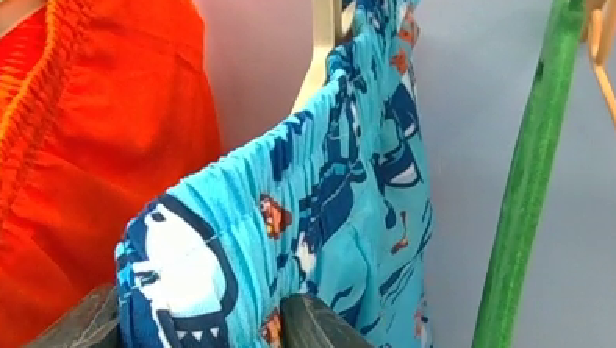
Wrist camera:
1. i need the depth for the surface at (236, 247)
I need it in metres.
The depth is 0.12 metres.
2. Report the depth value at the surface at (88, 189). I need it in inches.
I'd estimate 13 inches.
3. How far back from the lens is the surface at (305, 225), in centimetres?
Roughly 15 centimetres from the viewpoint.
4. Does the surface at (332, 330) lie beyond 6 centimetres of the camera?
yes
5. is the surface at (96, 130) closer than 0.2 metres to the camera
no
